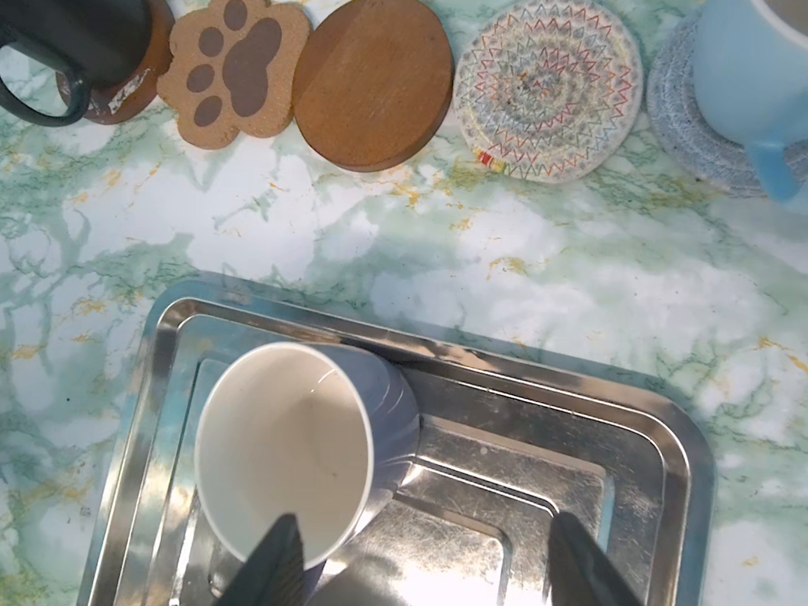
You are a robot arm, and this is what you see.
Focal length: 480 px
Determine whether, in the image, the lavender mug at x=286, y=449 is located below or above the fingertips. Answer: above
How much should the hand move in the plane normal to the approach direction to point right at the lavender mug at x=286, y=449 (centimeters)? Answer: 7.0 cm to the left; 11.5 cm down
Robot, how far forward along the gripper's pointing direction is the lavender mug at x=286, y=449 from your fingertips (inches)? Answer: 5.2 in
